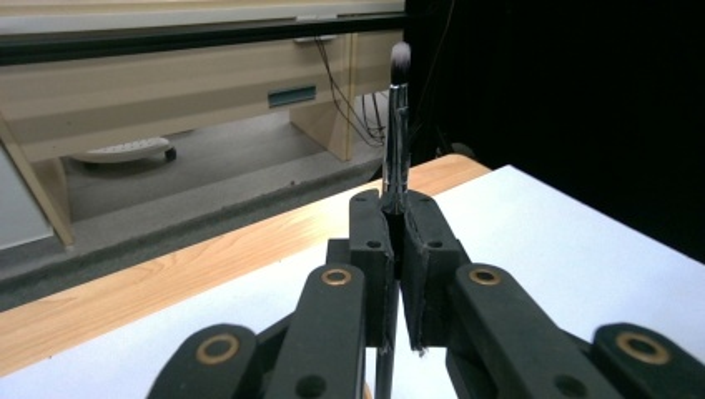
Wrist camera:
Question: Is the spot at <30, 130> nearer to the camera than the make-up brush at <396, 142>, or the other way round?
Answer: the make-up brush at <396, 142>

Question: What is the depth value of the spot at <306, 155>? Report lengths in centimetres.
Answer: about 184.4 cm

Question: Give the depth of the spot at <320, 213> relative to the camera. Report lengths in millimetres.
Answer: about 482 mm

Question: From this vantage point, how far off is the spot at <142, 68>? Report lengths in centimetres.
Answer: about 113.1 cm

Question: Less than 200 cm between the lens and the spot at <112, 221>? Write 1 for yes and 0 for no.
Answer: 1

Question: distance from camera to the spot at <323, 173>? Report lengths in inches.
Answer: about 67.4 in

